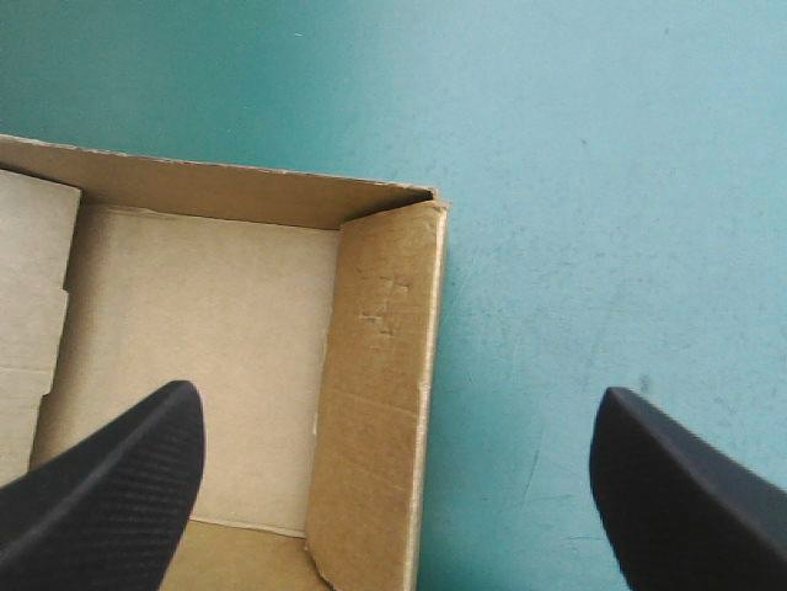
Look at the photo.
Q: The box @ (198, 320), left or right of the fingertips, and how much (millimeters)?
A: Estimate: 120 mm left.
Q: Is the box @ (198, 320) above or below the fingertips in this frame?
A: The box @ (198, 320) appears above the fingertips in the frame.
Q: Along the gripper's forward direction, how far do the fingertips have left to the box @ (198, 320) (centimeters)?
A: Around 23.2 cm to go.
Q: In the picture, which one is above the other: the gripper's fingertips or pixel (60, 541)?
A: In the picture, the gripper's fingertips are above pixel (60, 541).
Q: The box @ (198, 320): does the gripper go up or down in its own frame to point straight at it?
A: Shift down.
